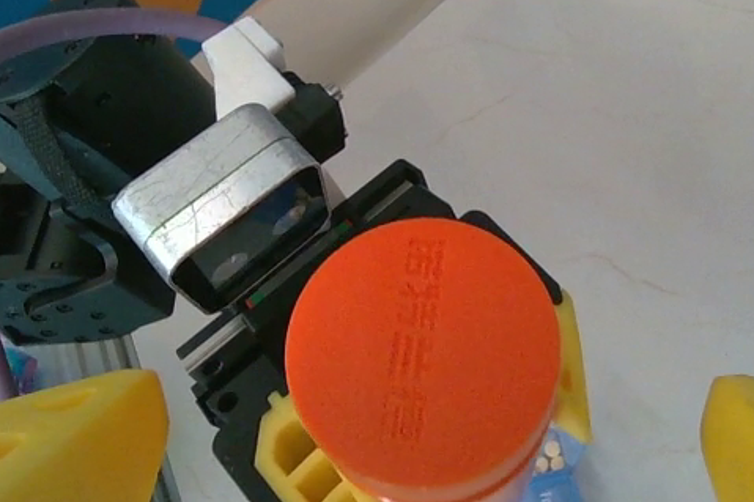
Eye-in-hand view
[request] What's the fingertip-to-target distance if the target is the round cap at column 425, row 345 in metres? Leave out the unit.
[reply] 0.015
